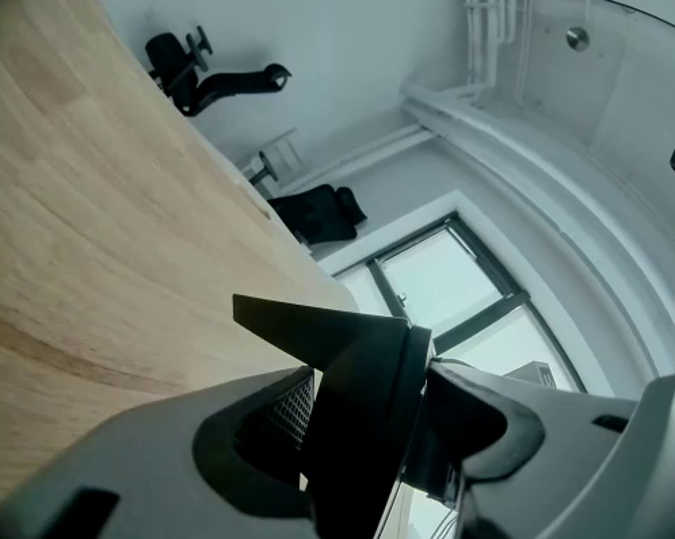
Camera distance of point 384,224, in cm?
158.4
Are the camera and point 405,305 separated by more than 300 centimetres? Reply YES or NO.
NO
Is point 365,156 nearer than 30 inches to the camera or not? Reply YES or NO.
NO
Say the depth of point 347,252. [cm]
167.7
